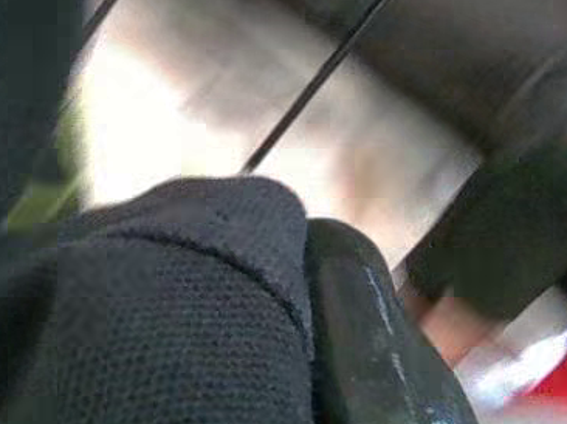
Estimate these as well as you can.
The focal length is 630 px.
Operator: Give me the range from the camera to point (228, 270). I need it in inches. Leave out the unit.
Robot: 2.4
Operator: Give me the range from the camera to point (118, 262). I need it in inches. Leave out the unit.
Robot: 2.3
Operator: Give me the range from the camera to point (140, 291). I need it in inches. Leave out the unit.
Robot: 2.3
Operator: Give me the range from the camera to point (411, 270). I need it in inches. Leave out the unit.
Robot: 37.2
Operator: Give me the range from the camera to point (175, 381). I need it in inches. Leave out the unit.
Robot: 2.1
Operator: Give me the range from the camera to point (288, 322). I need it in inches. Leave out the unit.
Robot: 2.4
